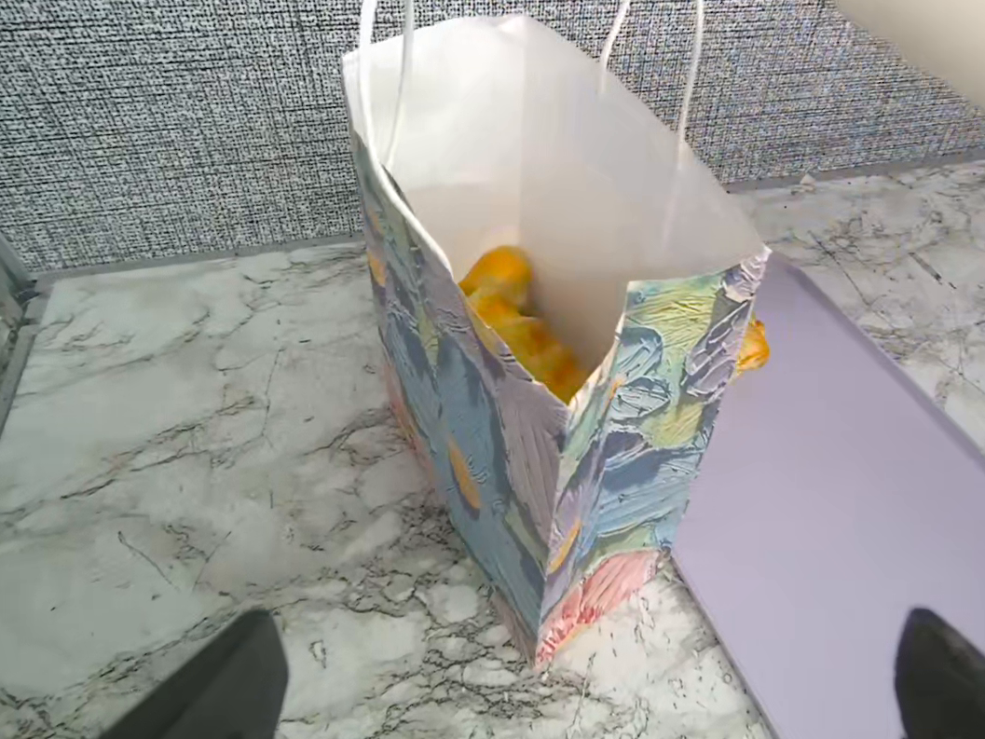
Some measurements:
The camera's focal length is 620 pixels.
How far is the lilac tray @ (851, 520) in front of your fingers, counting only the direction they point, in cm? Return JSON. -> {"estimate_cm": 27.0}
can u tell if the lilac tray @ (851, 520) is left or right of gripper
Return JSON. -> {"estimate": "right"}
